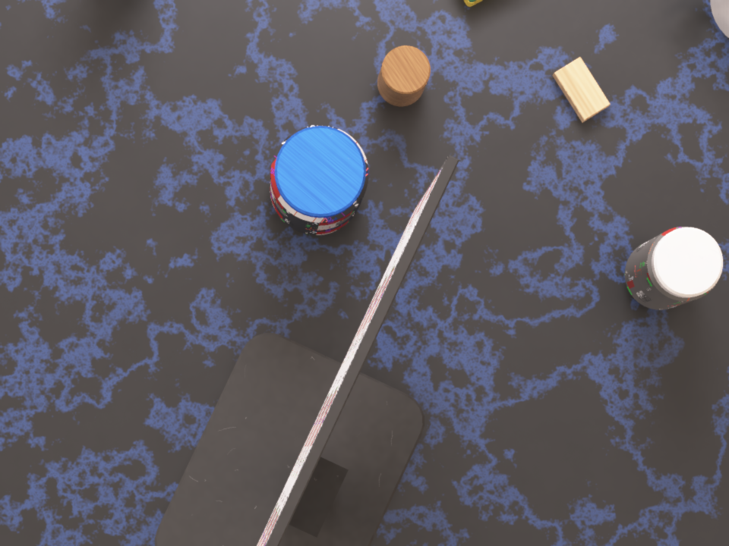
How far is the cylinder near <403, 76> located from the jar near <673, 268>?
28 cm
How distant is the block near <581, 89> from the point at <403, 385>?
30 cm
Please tell me the depth of the block near <581, 89> as seen from the camera.
204 cm
Give the depth of the jar near <673, 268> relative to the camera.
191 cm
How far is the point at <347, 288> to the point at <310, 426>?
12 cm
The point at <403, 385> is how far from the camera?
203 cm
